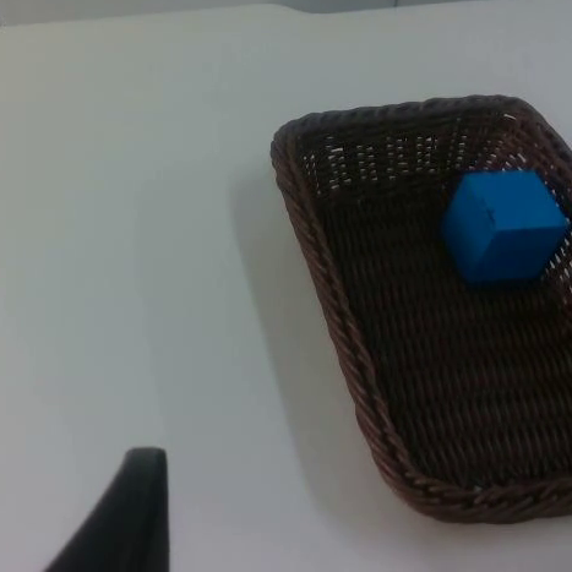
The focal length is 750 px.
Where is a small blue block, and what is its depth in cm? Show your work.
Position in the image: (505, 225)
Endpoints: (502, 172), (506, 282)
Size in the image = sqrt((506 - 502)^2 + (282 - 172)^2) = 110 px
Physical size ≈ 7.1 cm
Distance = focal length * physical size / size in the image = 750 * 7.1 / 110 = 48.4 cm
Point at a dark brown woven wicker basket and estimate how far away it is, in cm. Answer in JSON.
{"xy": [458, 372], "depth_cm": 45.4}
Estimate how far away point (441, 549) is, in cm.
39.5
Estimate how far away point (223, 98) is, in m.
0.647
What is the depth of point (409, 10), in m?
0.732
